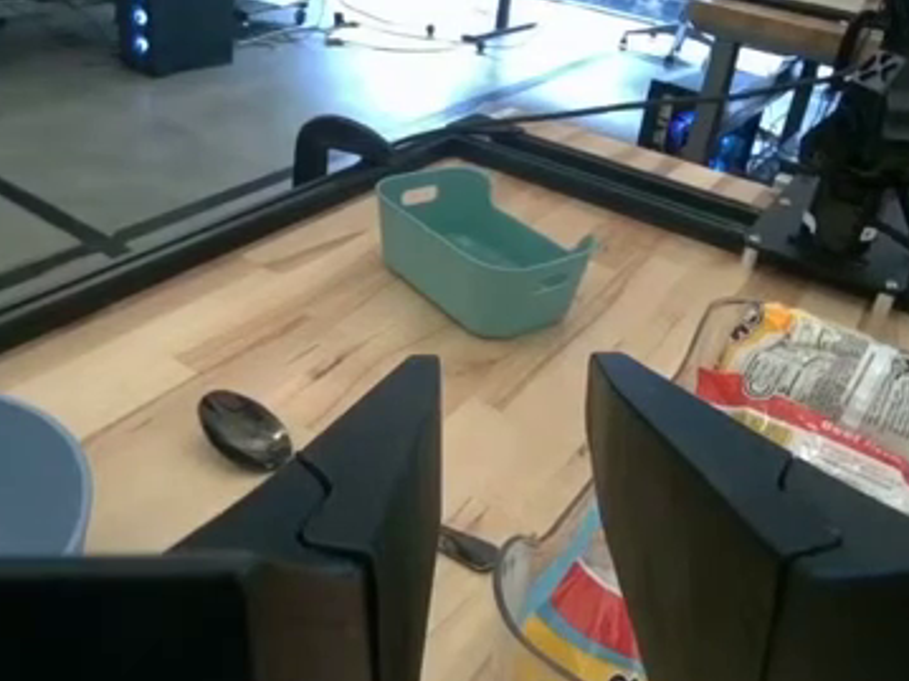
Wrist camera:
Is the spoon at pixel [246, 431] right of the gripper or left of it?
Left
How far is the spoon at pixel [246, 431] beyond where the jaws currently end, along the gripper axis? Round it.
About 26 cm
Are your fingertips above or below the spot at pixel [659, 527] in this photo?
Above
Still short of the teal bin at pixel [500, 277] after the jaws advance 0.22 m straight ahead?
Yes
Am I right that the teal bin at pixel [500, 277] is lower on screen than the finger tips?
No
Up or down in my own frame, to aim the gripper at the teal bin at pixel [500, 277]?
Down
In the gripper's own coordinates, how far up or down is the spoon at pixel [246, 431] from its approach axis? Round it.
Down: 17 cm
